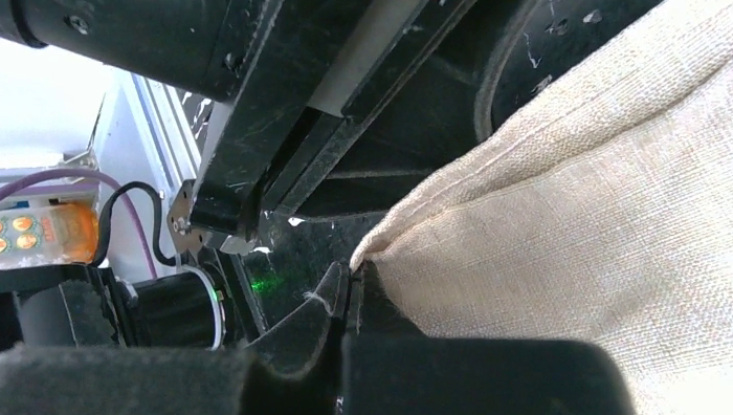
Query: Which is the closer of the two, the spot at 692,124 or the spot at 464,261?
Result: The spot at 692,124.
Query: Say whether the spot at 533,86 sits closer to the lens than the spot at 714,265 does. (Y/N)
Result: N.
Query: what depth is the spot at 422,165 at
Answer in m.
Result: 0.128 metres.
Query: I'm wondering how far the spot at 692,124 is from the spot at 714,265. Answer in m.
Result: 0.037 metres.
